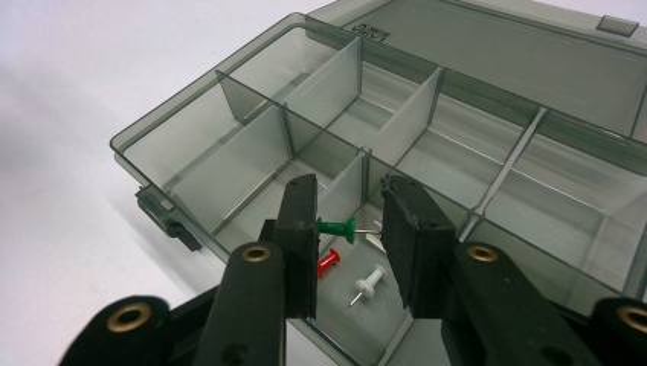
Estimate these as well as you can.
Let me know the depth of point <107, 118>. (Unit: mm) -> Point <107, 118> sits 221 millimeters from the camera.
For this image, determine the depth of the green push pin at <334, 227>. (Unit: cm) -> The green push pin at <334, 227> sits 9 centimeters from the camera.
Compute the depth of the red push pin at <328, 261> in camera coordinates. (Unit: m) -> Looking through the camera, the red push pin at <328, 261> is about 0.14 meters away.
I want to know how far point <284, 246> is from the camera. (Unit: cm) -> Point <284, 246> is at a depth of 6 centimeters.
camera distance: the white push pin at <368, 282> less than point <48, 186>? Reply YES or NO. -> YES
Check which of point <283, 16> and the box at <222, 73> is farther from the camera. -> Seen from the camera, of point <283, 16> and the box at <222, 73> the further one is point <283, 16>.
